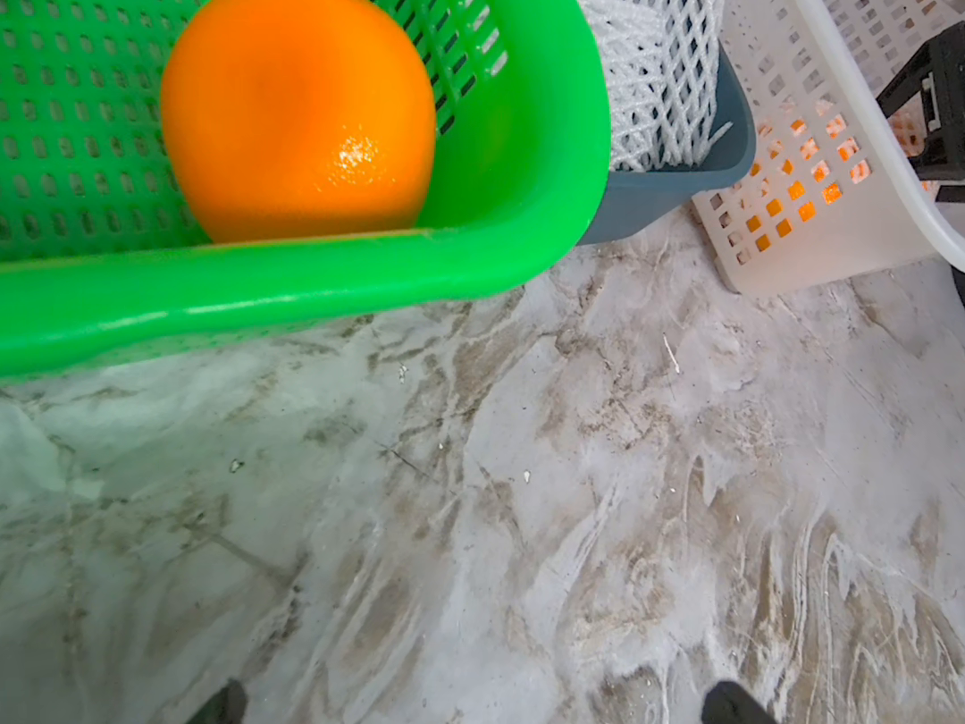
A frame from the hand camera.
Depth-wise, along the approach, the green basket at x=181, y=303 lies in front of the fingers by 1.7 cm.
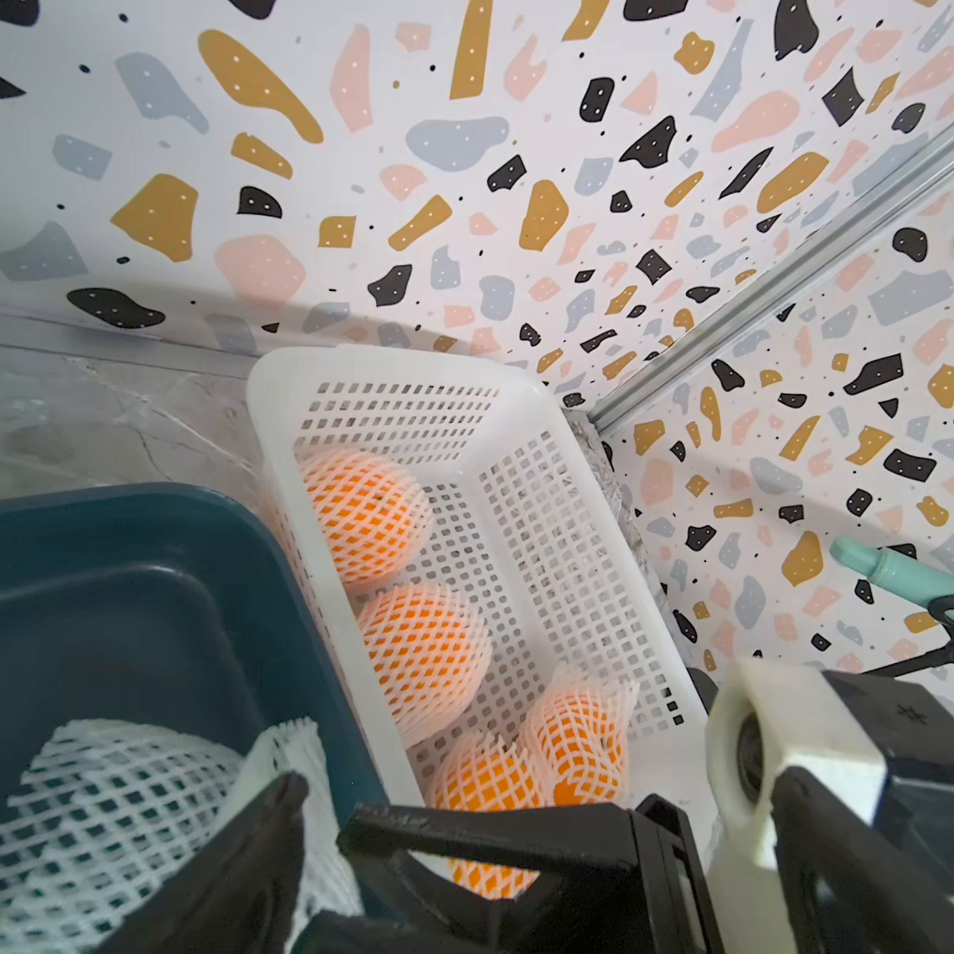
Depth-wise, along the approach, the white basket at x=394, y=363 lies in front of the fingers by 27.0 cm.
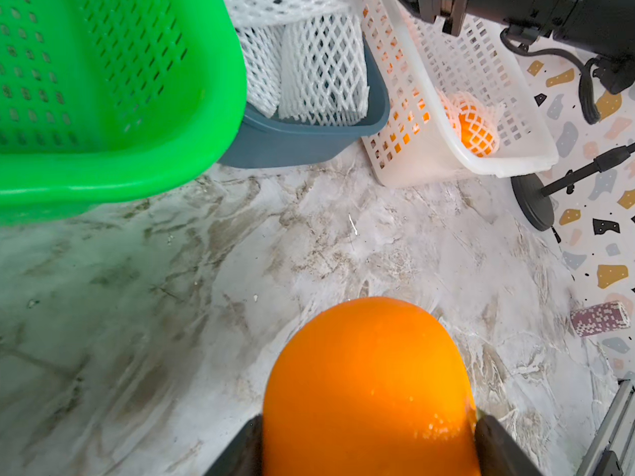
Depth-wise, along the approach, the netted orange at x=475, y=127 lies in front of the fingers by 30.9 cm.
